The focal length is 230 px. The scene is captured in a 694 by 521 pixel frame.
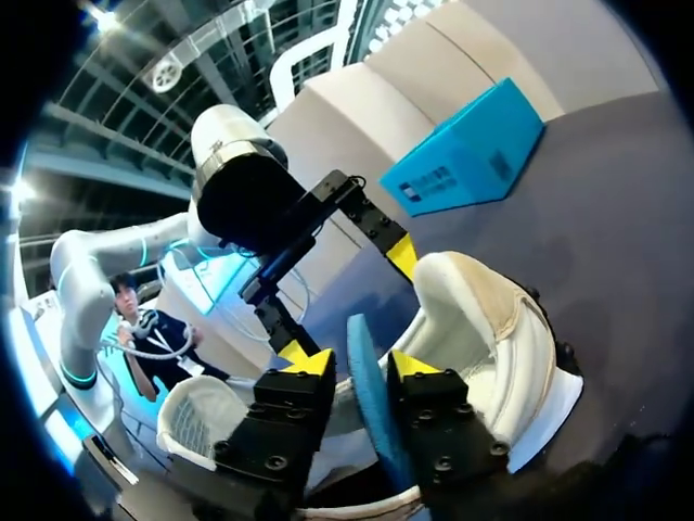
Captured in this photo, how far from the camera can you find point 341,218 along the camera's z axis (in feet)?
6.023

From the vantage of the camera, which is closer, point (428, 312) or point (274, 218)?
point (428, 312)

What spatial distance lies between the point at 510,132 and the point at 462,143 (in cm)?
13.2

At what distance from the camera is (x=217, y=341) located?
171.8cm

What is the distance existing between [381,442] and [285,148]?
195.4 centimetres

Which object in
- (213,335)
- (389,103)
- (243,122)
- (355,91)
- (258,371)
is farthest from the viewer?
(258,371)

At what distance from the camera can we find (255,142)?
0.183 m

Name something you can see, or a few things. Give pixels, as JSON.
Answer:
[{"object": "blue-edged insole", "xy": [371, 428]}]

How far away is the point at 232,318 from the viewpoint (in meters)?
1.679

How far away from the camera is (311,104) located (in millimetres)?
1392

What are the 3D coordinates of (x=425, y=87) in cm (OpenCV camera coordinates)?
(56.3, -159.4, 150.5)

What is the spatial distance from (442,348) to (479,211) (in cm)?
31.0

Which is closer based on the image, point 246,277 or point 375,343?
point 375,343

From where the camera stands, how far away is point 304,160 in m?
1.636

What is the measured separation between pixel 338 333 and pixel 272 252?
0.306 metres

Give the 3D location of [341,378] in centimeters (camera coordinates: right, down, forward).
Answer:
(-3.1, 16.3, 30.6)

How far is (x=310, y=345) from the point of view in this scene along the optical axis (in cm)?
15.6

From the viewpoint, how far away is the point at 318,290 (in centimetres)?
186.9
